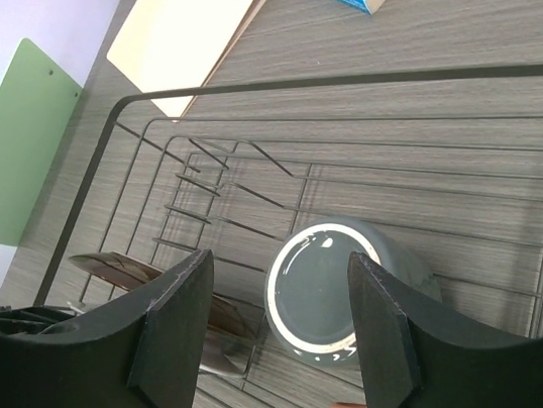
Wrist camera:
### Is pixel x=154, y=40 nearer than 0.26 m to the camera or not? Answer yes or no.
No

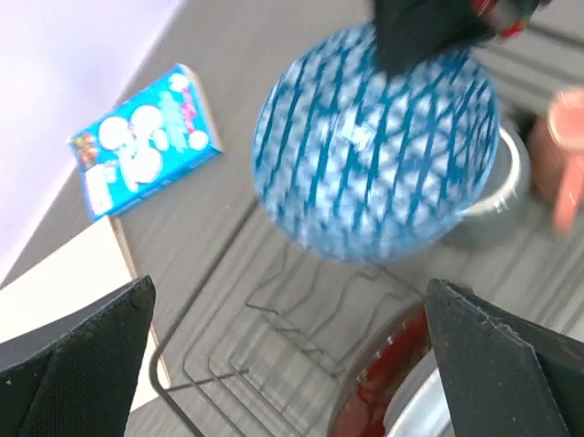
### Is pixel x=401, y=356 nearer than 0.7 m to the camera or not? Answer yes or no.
Yes

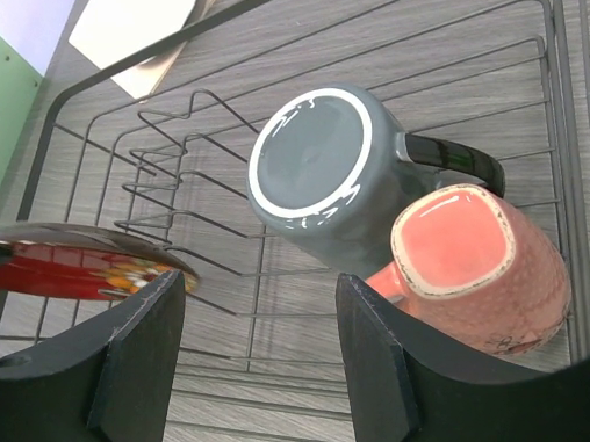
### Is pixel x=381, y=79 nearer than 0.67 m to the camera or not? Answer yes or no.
Yes

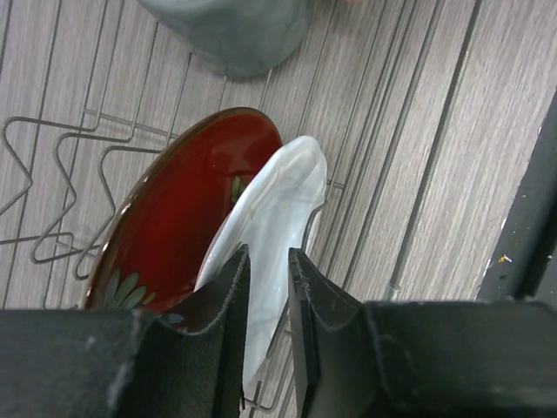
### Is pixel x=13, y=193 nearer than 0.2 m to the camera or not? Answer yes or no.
No

